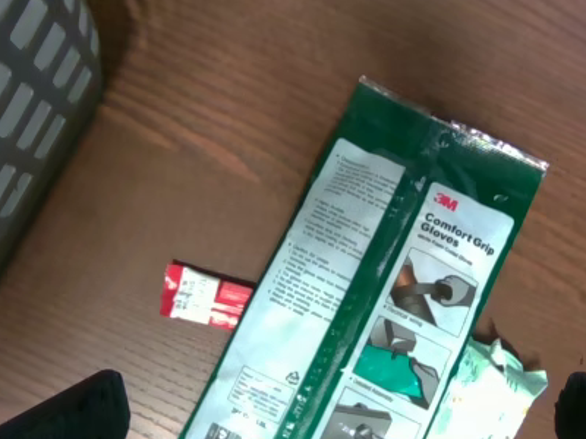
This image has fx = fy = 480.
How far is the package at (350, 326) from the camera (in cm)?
29.4
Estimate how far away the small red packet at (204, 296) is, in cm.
31.1
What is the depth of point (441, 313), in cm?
29.6
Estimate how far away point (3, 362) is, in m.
0.292
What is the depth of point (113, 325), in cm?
30.2
